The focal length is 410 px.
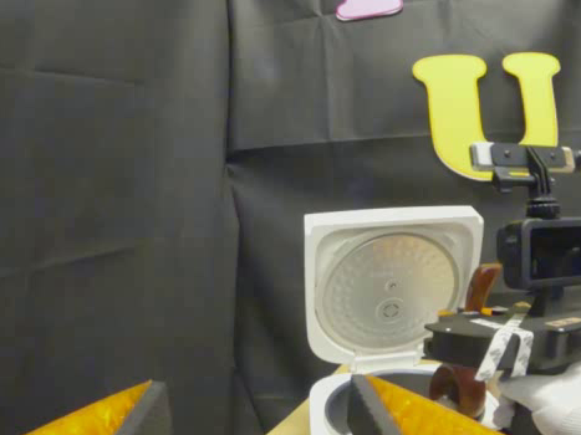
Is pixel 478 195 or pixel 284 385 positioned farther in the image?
pixel 284 385

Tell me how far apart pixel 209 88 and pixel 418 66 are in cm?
56.4

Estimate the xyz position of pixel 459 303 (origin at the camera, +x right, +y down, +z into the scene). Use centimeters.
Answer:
(26.8, 15.3, 57.1)

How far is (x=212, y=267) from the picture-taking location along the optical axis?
3.332 ft

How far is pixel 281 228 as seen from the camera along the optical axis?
104.5cm

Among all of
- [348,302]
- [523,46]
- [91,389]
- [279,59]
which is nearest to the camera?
[348,302]

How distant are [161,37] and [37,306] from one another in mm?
773

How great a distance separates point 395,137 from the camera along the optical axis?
36.59 inches

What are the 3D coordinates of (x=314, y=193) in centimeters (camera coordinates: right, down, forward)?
(6.1, -7.0, 101.2)

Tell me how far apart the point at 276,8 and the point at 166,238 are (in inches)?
32.67

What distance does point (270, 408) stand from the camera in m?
1.073

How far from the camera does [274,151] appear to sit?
104.7 centimetres

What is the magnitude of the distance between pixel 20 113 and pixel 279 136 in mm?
655

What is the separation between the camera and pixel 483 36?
80.8 cm

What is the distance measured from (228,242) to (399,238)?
62.7 cm

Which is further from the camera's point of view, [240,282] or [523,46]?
[240,282]

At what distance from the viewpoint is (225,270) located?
105.8 cm

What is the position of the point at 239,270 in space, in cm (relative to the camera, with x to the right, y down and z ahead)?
(-14.3, 17.1, 111.0)

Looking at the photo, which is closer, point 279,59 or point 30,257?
point 30,257

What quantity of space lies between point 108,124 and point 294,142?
0.479 m

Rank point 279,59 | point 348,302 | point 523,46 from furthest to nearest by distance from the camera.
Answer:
point 279,59 → point 523,46 → point 348,302

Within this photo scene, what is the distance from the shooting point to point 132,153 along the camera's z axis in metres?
0.810

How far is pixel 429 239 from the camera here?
21.06 inches
